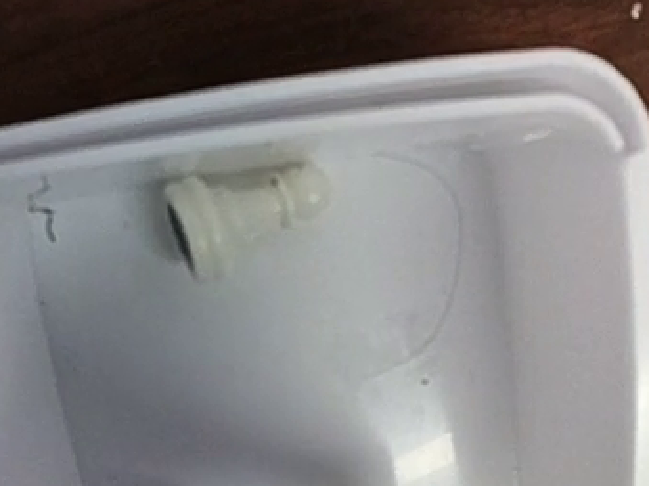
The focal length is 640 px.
Operator: Checking: how far is the spot at (249, 343) from my camera right now, in cm? No need to be exact. Just the number.
Robot: 10
Operator: How far off is the spot at (397, 318) from whoever took this picture, in cm? No need to be exact. Just the number.
Robot: 11
Operator: Range to the spot at (148, 71), in cm? No need to be exact. Just the number.
Robot: 10
Operator: Say the depth of the spot at (533, 184). Measure in cm. No need to be exact. Just the number.
Robot: 9
Operator: What's the depth of the spot at (332, 287) in this frame, in cm? No need to be exact. Just the number.
Robot: 10
